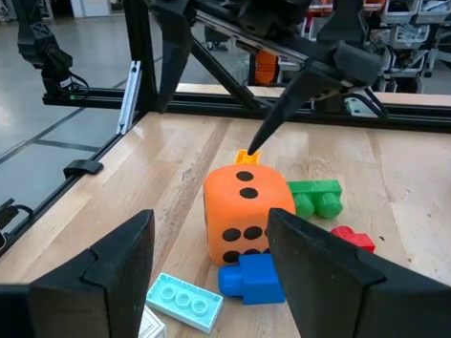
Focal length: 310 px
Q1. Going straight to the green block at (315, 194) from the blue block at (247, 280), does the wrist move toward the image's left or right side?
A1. right

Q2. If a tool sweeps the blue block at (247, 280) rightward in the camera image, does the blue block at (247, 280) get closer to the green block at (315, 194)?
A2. yes

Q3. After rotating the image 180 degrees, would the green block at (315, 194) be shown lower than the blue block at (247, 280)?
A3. yes

